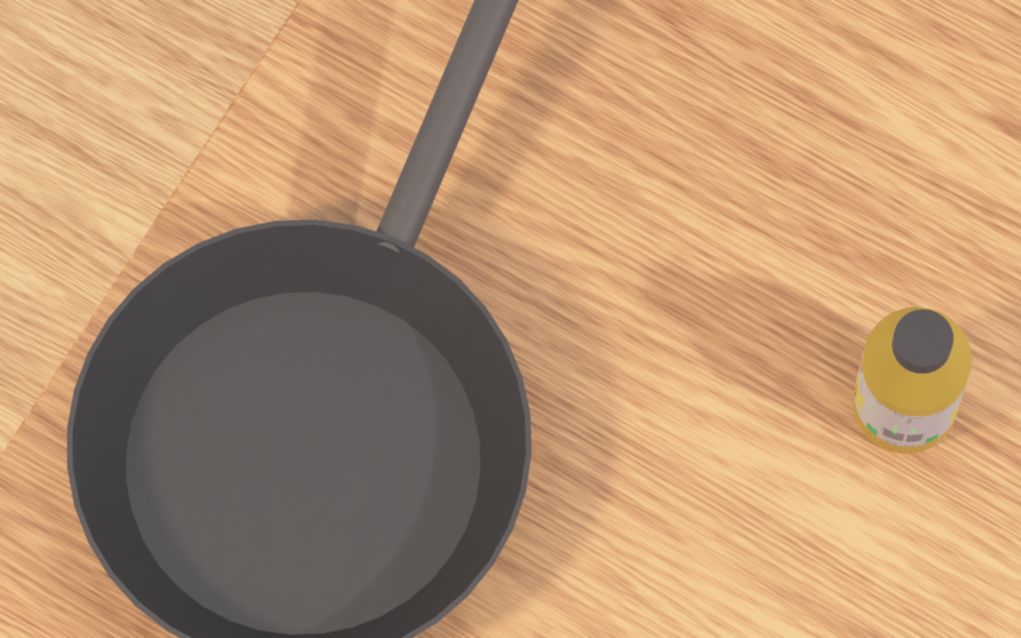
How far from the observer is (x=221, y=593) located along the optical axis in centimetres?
231.1

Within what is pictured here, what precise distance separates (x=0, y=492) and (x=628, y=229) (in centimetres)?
36.0

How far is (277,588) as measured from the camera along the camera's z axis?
2311 millimetres

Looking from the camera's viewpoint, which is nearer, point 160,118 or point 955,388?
point 955,388

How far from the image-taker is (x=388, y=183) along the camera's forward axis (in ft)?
7.807

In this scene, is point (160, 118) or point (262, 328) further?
point (160, 118)

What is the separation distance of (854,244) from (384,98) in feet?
0.868

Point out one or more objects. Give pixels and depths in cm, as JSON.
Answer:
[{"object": "pan", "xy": [308, 417], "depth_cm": 233.8}]

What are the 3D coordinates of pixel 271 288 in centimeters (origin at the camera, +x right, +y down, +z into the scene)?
(-12.6, -1.6, 235.4)

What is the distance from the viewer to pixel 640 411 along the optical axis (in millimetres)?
2342

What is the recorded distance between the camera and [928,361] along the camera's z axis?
7.295ft

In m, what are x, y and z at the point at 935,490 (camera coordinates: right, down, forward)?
(0.222, 0.090, 2.328)

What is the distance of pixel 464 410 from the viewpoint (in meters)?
2.339

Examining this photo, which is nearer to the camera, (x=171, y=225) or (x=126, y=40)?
(x=171, y=225)

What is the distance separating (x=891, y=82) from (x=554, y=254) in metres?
0.206

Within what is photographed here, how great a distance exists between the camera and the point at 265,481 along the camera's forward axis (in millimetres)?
2328

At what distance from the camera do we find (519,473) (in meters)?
2.289

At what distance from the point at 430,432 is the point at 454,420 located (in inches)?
0.56
